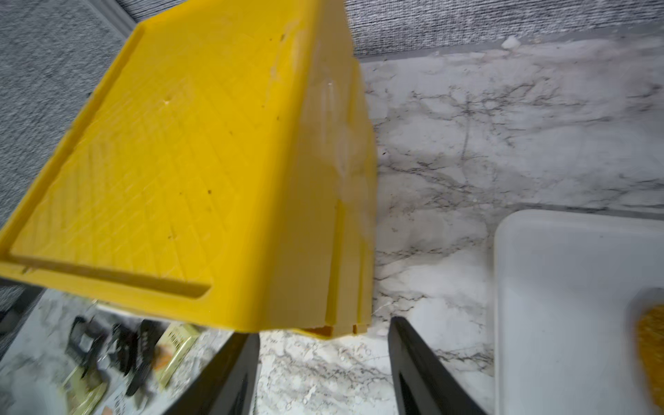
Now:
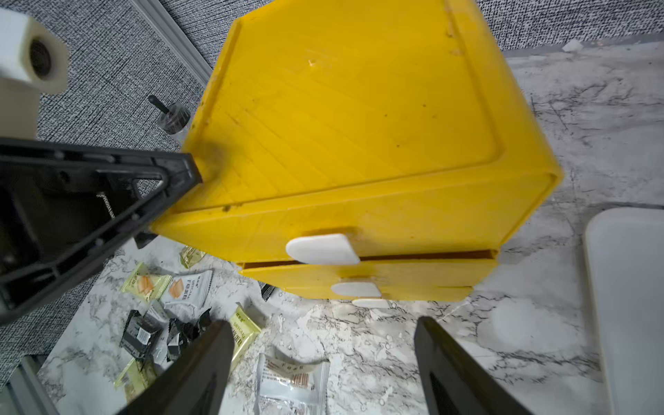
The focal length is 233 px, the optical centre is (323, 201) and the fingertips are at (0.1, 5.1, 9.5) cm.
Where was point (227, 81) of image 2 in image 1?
[106, 101]
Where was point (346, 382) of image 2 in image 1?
[275, 383]
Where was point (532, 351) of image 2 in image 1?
[440, 349]
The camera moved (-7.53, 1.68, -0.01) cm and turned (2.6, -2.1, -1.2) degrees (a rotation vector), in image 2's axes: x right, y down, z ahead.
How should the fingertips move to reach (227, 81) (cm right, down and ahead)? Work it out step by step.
Same point in image 1: (106, 101)
Lens distortion: small
With the camera's turn undone = (106, 101) rotated by (-2.6, 2.1, 1.2) degrees = (127, 112)
Parallax in x = 127 − 227 = -100 px
Pixels from centre = 127 − 323 = -196 px
Depth = (focal length × move right − pixels from centre × move ahead) ÷ parallax = (233 × (-7.53) − (-196) × (-0.01)) ÷ (-100) = (-1754.49 − 1.96) ÷ (-100) = -1756.45 ÷ (-100) = 17.6 cm
Right of the camera ≈ -7.2 cm
Down from the camera ≈ -8.4 cm
Offset = (right, down, depth) − fingertips = (-7.2, -8.4, 17.6) − (0.1, 5.1, 9.5) = (-7.3, -13.5, 8.1) cm
Between the fingers? no
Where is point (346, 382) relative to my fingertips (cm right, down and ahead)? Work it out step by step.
Same point in image 1: (275, 383)
Lens distortion: small
With the camera's turn undone = (275, 383) rotated by (-2.6, 2.1, 1.2) degrees = (278, 398)
Parallax in x = 278 − 346 = -68 px
Pixels from centre = 278 − 323 = -45 px
Depth = (focal length × move right − pixels from centre × move ahead) ÷ parallax = (233 × (-7.53) − (-45) × (-0.01)) ÷ (-68) = (-1754.49 − 0.45) ÷ (-68) = -1754.94 ÷ (-68) = 25.8 cm
Right of the camera ≈ 2.6 cm
Down from the camera ≈ 18.8 cm
Offset = (right, down, depth) − fingertips = (2.6, 18.8, 25.8) − (0.1, 5.1, 9.5) = (2.5, 13.7, 16.3) cm
Between the fingers? no
